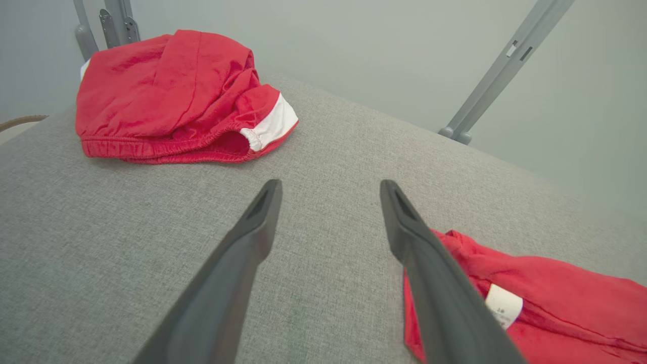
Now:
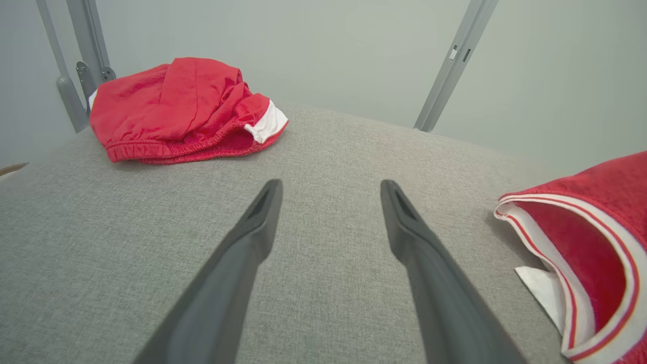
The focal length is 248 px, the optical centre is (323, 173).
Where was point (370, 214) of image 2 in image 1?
[372, 261]
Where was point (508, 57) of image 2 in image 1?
[577, 63]
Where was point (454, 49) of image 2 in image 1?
[513, 45]
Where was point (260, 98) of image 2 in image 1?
[267, 92]
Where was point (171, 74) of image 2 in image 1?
[169, 49]
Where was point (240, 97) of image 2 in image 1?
[245, 88]
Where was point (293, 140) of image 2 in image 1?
[301, 145]
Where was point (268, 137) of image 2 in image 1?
[269, 142]
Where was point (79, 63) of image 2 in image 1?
[102, 11]
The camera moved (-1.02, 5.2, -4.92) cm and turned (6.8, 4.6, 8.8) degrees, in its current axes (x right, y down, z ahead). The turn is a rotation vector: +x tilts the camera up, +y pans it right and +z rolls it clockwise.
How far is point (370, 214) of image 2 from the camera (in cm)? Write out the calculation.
In image 1: (372, 261)
Lens distortion: small
Corrected for the turn = (372, 261) rotated by (-6.8, -4.6, -8.8) degrees = (369, 287)
Shift in y = 287 − 214 = 73 px
Pixels from centre = 287 − 173 = 114 px
Depth = (focal length × move down − pixels from centre × move ahead) ÷ shift = (248 × 5.2 − 114 × (-4.92)) ÷ 73 = (1289.6 − (-560.88)) ÷ 73 = 1850.48 ÷ 73 = 25.3 cm
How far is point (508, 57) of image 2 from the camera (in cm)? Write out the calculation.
In image 1: (577, 63)
Lens distortion: too large to triangulate
Depth by eye ≈ 68.8 cm
